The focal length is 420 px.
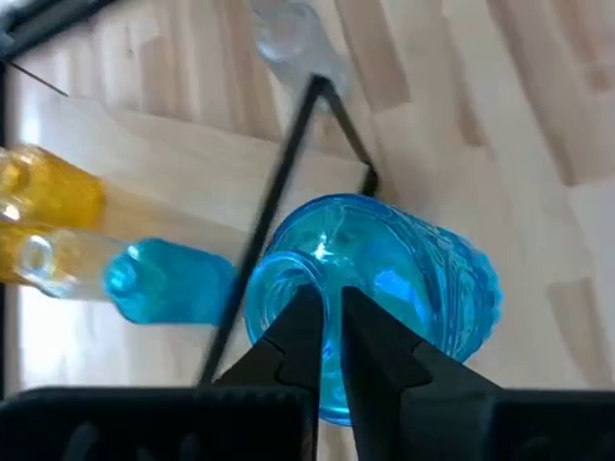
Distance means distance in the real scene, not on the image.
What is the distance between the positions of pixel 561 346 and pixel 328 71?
11.61 inches

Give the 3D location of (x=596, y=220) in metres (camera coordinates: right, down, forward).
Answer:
(0.220, -0.007, 0.320)

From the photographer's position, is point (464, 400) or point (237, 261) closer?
point (464, 400)

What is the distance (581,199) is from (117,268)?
0.349 metres

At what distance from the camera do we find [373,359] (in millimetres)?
70

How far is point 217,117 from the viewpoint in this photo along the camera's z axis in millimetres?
464

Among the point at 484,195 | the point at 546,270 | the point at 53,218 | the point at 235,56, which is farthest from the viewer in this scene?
the point at 235,56

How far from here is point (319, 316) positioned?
0.085 meters

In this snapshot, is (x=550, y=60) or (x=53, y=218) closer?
(x=550, y=60)

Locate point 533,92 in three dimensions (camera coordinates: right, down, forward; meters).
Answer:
(0.191, -0.117, 0.355)

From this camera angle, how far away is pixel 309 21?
13.08 inches

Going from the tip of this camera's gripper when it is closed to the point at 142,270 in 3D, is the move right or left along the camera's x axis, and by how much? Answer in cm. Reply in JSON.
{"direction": "left", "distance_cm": 11.8}

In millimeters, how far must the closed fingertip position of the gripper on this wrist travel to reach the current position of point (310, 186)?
254

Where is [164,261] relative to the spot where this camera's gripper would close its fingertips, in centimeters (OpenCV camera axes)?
(-10.6, 0.2, 17.4)

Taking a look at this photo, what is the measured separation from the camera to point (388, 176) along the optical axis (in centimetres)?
38.3

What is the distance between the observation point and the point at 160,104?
0.498m

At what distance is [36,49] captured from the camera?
605 mm

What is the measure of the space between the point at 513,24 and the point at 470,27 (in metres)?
0.035

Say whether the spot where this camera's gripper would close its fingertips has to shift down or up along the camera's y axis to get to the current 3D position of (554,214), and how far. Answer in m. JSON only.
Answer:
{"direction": "up", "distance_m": 0.033}

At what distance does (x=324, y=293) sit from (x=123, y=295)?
0.209 meters

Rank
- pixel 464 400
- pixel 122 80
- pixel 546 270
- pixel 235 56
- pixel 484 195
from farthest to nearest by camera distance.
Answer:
pixel 122 80 > pixel 235 56 > pixel 484 195 > pixel 546 270 > pixel 464 400

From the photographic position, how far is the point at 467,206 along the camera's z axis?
1.162 feet

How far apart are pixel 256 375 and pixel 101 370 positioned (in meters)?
0.461

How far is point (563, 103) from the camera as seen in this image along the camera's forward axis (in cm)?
34.5

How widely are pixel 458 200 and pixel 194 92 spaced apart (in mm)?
320

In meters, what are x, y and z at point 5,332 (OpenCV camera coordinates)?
(-0.379, 0.128, 0.504)

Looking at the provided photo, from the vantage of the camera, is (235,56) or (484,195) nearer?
(484,195)
